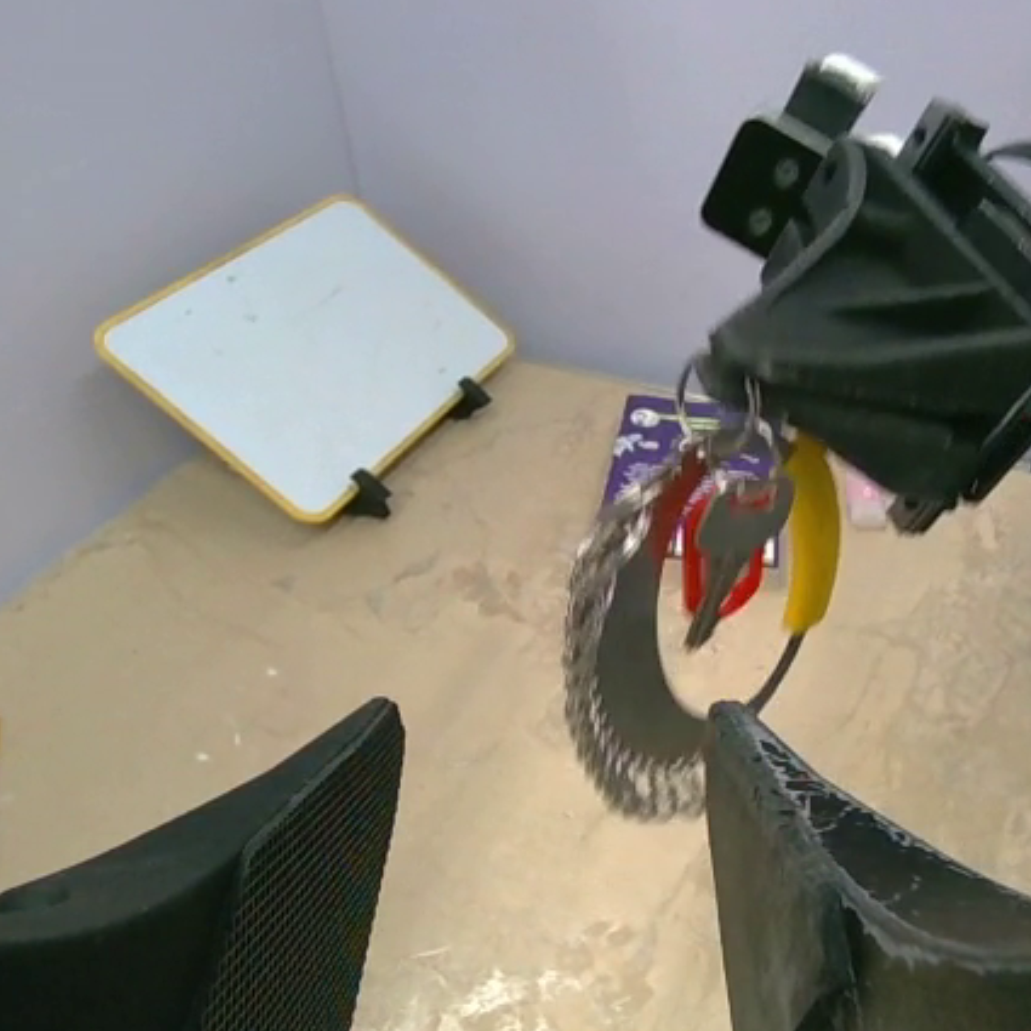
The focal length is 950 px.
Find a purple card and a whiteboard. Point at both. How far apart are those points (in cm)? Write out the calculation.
Purple card: pixel (651, 425), depth ≈ 76.5 cm
Whiteboard: pixel (316, 350), depth ≈ 75.1 cm
Gap in the image plane ≈ 27.4 cm
Depth gap = 76.5 - 75.1 = 1.4 cm
Total distance = sqrt(gap in the image plane^2 + depth gap^2) = sqrt(27.4^2 + 1.4^2) = 27.4 cm
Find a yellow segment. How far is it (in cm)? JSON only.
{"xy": [818, 508], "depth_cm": 25.5}
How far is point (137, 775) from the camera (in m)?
0.552
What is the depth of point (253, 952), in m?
0.084
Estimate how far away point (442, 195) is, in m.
0.880
